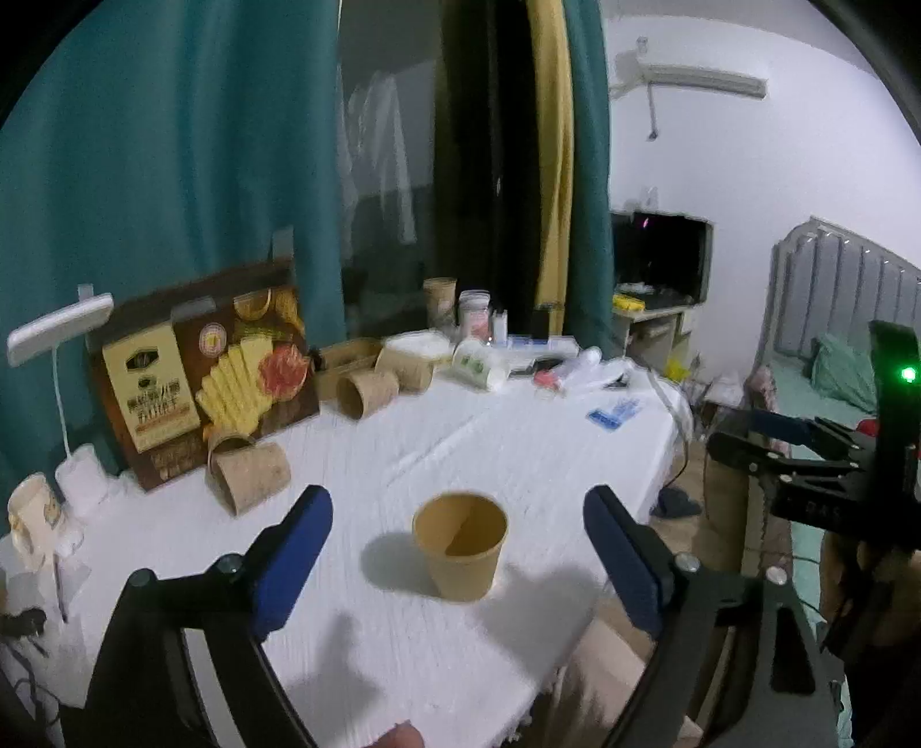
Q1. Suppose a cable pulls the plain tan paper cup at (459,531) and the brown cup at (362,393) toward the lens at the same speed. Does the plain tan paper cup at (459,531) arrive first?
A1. yes

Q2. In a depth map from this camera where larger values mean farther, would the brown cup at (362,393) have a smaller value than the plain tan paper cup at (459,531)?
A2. no

